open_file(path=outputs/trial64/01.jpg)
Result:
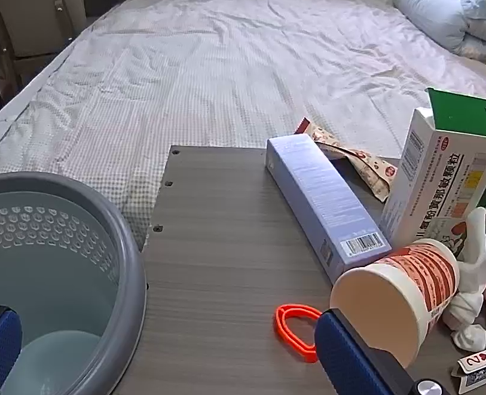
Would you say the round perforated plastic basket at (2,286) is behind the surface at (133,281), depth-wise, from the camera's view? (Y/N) Y
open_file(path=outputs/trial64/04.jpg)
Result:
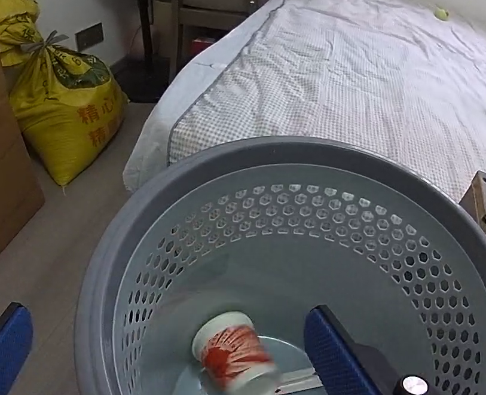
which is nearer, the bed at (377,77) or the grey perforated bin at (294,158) The grey perforated bin, by the look of it.
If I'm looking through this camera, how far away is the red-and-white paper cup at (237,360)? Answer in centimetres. Estimated at 31.7 centimeters.
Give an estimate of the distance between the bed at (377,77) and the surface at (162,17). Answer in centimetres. My estimate is 98.1 centimeters.
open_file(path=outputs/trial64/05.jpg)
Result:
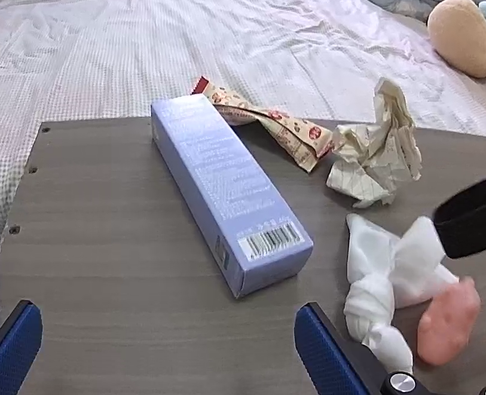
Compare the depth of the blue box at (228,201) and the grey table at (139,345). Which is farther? I think the blue box.
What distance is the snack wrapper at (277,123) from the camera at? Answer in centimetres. 27.6 centimeters from the camera.
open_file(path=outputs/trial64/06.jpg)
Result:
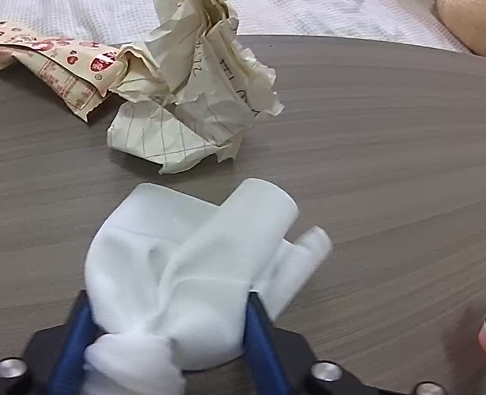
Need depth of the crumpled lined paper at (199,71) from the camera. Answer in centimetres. About 12.4 centimeters.
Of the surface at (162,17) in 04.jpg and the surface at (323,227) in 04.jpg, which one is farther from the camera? I think the surface at (162,17) in 04.jpg.
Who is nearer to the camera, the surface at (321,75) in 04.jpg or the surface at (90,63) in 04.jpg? The surface at (321,75) in 04.jpg is in front.
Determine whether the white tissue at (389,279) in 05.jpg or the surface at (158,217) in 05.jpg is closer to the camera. The white tissue at (389,279) in 05.jpg is nearer.
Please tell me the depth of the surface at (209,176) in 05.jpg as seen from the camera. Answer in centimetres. 21.6 centimeters or so.
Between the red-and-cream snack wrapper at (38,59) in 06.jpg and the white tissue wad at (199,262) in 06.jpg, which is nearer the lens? The nearer one is the white tissue wad.
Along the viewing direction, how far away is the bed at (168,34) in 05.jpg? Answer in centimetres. I'd estimate 62.1 centimeters.
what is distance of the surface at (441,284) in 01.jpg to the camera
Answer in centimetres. 20.4 centimeters.
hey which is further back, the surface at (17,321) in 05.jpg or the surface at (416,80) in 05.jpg The surface at (416,80) in 05.jpg is the more distant one.
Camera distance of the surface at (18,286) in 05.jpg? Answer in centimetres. Estimated at 18.0 centimeters.
